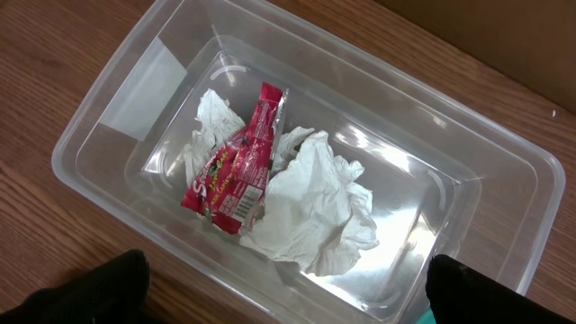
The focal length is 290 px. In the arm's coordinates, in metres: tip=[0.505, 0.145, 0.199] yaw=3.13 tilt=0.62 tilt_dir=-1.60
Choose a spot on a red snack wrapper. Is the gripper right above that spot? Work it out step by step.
Red snack wrapper: at (227, 190)
Where the gripper would land: (284, 231)
Error right in the picture ≈ -0.052 m
Error up in the picture ≈ 0.037 m
Picture right, in the arm's axes = (cos(yaw), sin(yaw)) = (cos(3.13), sin(3.13)) = (-1.000, 0.012)
Picture up, in the arm's axes = (-sin(yaw), cos(yaw)) = (-0.012, -1.000)
Move = error right · picture right + error up · picture up = -0.052 · (-1.000, 0.012) + 0.037 · (-0.012, -1.000) = (0.052, -0.038) m
New position = tip + move = (0.505, 0.145) + (0.052, -0.038) = (0.557, 0.107) m
Length of the move = √(0.052² + (-0.038)²) = 0.064 m
Lined up (within 0.02 m)? 0.064 ≥ 0.02, so no
